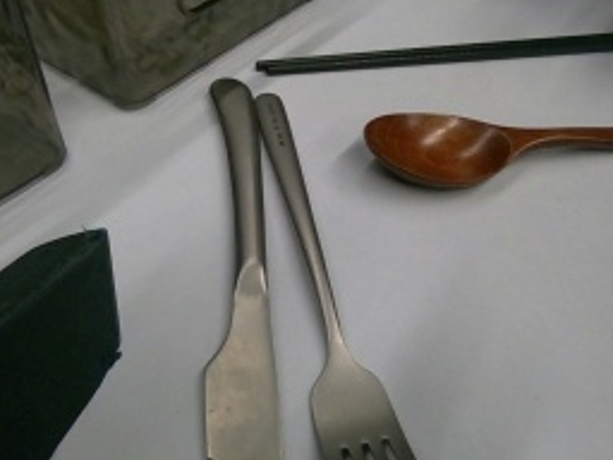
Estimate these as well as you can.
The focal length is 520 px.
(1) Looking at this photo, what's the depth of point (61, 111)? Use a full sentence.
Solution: In this image, the depth of point (61, 111) is roughly 227mm.
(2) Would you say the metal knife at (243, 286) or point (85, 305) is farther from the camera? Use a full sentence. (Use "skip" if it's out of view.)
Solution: Comparing how far the metal knife at (243, 286) and point (85, 305) are from the camera, the farther is the metal knife at (243, 286).
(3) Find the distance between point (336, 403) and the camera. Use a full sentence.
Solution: Point (336, 403) appears at a camera distance of 155mm.
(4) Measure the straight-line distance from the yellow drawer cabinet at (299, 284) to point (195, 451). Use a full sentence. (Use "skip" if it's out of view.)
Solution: skip
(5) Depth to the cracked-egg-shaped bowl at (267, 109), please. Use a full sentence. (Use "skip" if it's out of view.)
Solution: skip
